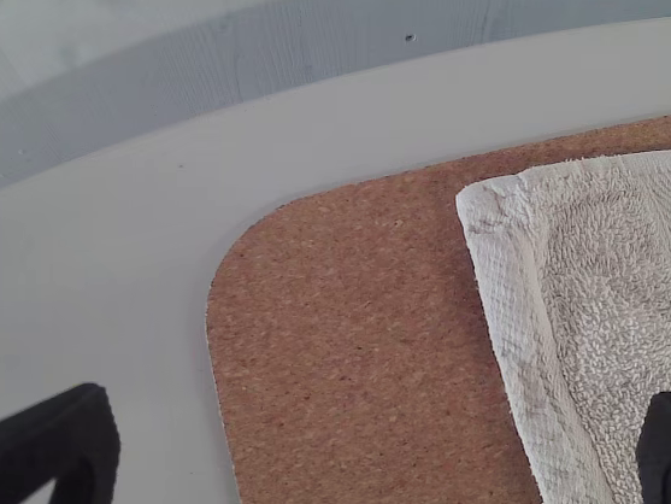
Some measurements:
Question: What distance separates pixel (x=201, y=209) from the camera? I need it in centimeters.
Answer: 21.5 centimeters

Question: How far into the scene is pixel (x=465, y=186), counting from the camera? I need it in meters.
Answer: 0.206 meters

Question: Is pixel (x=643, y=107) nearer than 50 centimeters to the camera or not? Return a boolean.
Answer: true

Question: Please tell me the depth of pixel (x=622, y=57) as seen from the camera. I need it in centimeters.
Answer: 22.2 centimeters

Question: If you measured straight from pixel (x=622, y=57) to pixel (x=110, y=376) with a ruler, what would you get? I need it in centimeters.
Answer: 21.4 centimeters

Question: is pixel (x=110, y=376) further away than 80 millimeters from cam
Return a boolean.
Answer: true

